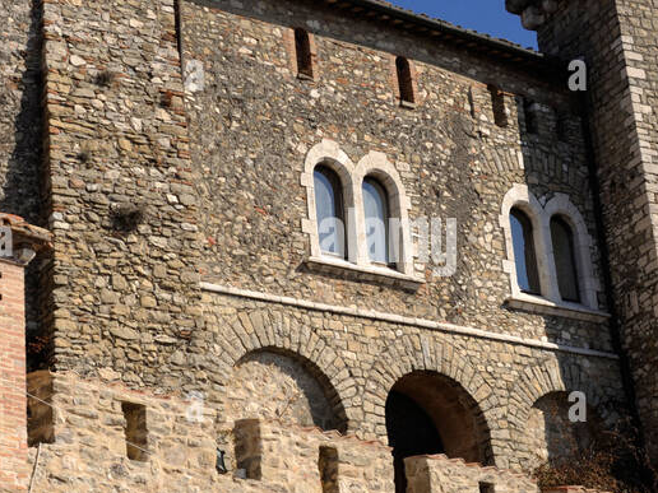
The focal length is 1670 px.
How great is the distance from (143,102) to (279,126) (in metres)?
2.83

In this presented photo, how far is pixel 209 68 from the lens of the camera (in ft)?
82.9

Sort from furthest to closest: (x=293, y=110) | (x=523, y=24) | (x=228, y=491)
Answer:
(x=523, y=24) → (x=293, y=110) → (x=228, y=491)

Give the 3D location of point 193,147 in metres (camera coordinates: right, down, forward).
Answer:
(-1.98, -1.45, 24.62)

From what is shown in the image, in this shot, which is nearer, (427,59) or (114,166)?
(114,166)

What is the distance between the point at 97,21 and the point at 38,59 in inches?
45.8

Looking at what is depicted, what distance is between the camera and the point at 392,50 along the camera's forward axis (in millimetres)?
27808

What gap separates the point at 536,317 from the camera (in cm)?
2747

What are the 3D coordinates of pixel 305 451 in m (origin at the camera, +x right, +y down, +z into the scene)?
(-0.28, 2.43, 19.76)

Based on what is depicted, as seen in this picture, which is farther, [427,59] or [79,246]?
[427,59]

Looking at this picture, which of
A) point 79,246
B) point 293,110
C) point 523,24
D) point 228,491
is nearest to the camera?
point 228,491

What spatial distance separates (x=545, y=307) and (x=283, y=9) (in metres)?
6.47

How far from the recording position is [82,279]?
21748 mm

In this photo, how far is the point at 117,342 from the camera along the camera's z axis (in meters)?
21.7

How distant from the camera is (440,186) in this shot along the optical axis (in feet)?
89.4

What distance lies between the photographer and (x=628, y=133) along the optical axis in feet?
93.9

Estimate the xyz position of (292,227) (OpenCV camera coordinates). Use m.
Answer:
(-0.55, -0.29, 25.31)

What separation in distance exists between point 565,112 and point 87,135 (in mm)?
10205

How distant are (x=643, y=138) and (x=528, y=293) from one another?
342cm

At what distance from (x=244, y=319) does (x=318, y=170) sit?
10.5ft

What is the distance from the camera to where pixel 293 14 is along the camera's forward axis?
1054 inches

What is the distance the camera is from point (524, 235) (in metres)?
28.3

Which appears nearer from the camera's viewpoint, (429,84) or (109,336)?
(109,336)
